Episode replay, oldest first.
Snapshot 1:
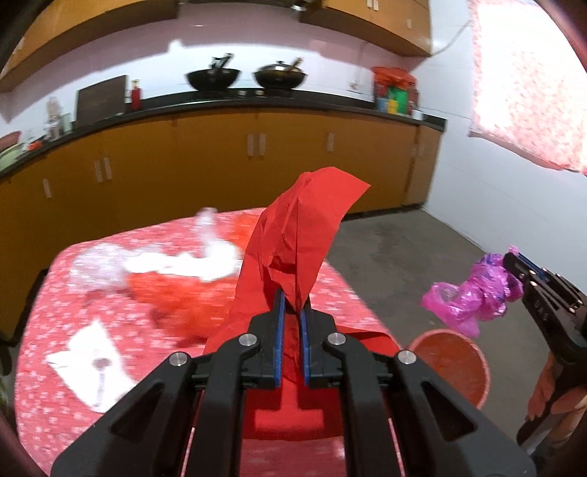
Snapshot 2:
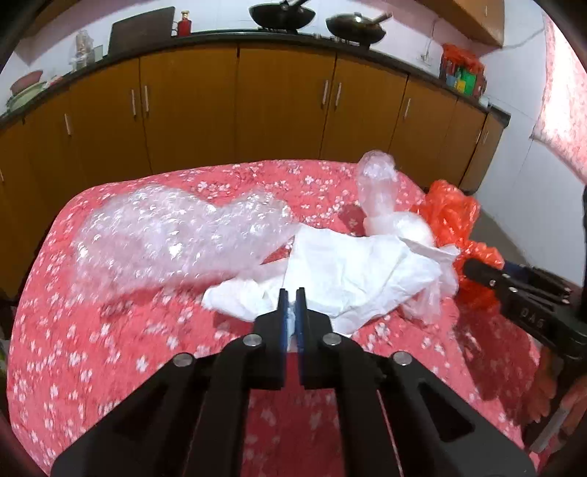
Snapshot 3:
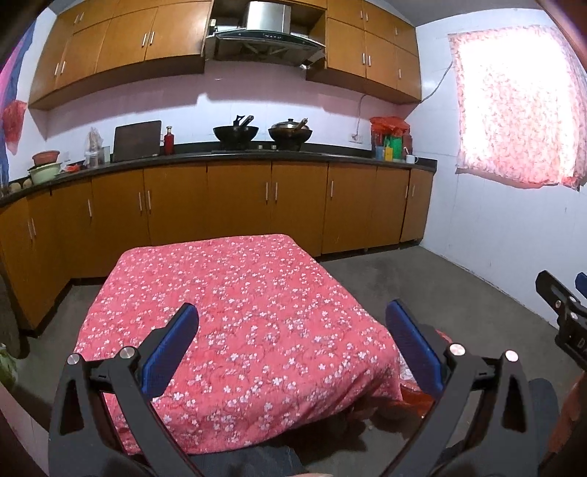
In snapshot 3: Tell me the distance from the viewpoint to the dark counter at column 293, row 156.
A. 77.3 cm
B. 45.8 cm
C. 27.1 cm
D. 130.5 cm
D.
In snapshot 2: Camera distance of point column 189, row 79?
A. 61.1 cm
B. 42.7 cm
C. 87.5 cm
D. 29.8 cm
A.
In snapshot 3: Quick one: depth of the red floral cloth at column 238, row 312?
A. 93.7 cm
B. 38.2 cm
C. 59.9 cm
B.
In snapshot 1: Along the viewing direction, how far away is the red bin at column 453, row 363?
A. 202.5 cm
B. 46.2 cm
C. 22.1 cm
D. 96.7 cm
B.
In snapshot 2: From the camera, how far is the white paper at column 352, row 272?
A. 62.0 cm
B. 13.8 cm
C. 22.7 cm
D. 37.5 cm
B.
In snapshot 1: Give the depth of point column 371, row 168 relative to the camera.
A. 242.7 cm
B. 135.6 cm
B.
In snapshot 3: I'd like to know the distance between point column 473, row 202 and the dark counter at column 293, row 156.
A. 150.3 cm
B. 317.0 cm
A.
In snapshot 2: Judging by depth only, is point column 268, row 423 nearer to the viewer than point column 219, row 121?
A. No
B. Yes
B.
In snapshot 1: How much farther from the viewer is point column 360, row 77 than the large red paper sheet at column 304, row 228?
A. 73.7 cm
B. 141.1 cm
B.
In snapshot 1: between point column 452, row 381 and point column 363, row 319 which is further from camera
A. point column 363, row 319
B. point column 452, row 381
B.
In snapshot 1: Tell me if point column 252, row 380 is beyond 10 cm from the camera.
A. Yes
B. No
B.
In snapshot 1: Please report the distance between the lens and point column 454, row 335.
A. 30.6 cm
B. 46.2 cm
B.
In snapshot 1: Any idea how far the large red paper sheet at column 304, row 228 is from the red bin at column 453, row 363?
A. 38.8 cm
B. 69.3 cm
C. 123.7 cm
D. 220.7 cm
B.
